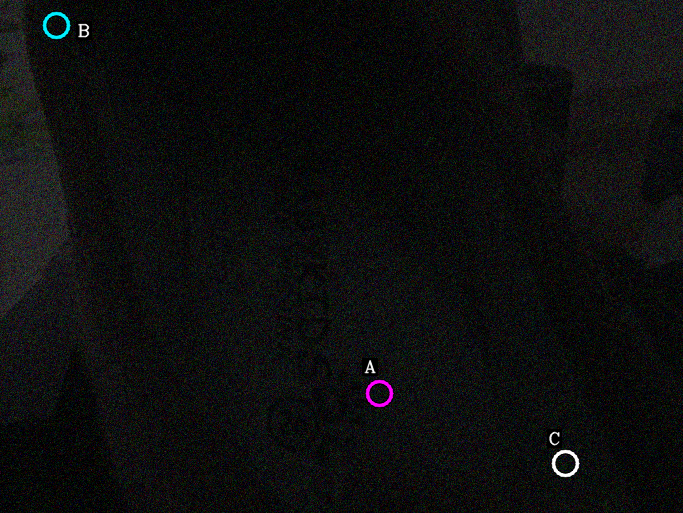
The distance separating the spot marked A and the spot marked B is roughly 2.5 inches.
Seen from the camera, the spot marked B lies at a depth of 2.4 inches.
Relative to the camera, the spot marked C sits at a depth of 2.7 inches.
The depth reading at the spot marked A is 3.9 inches.
